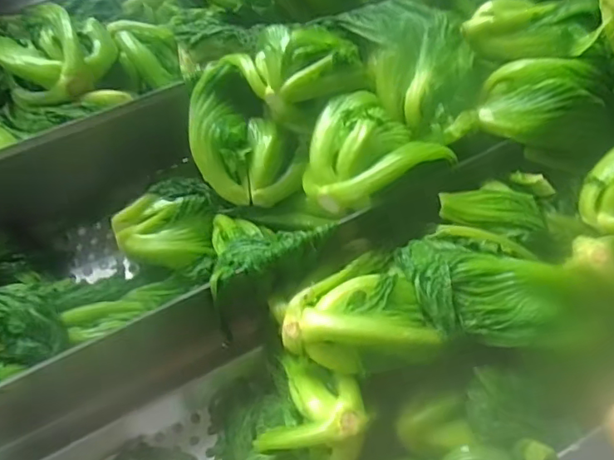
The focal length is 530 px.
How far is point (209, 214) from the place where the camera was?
0.633 m

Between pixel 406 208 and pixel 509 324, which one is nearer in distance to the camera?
pixel 509 324

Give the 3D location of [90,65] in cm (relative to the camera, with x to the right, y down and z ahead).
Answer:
(-27.2, -20.7, 66.7)

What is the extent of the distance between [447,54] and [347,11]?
0.560ft

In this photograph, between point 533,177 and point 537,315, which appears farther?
point 533,177

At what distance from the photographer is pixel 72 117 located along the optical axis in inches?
24.14

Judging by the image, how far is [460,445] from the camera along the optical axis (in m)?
0.480

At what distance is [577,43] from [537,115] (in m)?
0.097

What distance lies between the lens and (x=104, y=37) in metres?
0.695

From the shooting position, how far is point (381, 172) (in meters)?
0.534

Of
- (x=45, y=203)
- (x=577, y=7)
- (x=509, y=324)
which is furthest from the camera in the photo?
(x=45, y=203)

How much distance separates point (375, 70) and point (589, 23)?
23.7 centimetres

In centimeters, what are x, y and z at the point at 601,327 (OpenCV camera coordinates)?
(26.3, 8.7, 47.3)

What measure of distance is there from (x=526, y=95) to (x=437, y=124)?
97mm

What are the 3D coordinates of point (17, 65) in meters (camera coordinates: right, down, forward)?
(-0.339, -0.193, 0.622)

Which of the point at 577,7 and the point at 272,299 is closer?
the point at 272,299

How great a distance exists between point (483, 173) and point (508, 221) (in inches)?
3.88

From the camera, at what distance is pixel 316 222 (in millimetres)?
614

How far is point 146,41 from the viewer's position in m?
0.726

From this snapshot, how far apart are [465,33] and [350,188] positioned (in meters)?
0.251

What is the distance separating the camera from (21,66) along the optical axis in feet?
2.032

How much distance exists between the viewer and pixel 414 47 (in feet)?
1.986

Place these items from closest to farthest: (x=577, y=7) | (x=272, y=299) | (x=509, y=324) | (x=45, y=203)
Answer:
(x=509, y=324) → (x=272, y=299) → (x=577, y=7) → (x=45, y=203)
